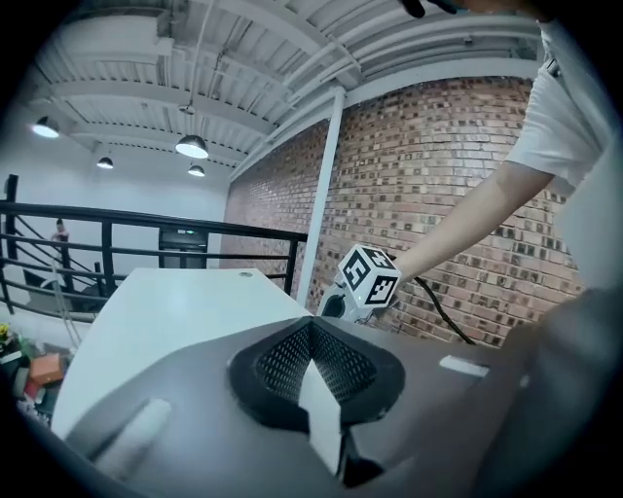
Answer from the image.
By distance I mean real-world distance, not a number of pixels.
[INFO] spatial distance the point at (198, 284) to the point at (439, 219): 120.6 cm
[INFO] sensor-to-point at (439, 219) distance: 66.8 cm
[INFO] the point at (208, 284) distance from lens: 49.1 cm
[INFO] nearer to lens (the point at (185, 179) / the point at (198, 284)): The point at (198, 284)
